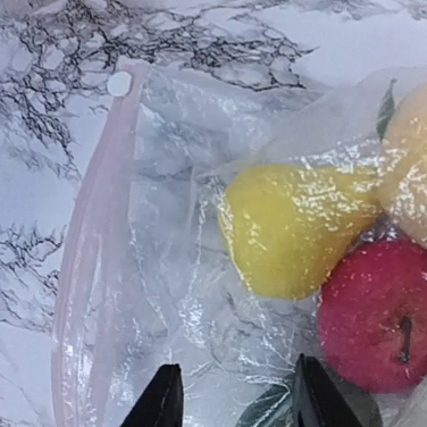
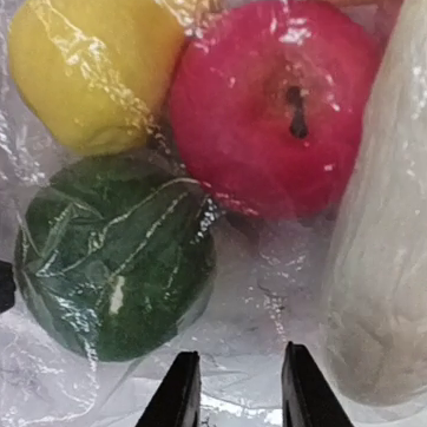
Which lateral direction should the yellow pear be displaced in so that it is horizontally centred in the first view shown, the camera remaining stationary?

Left

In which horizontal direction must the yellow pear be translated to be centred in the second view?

Right

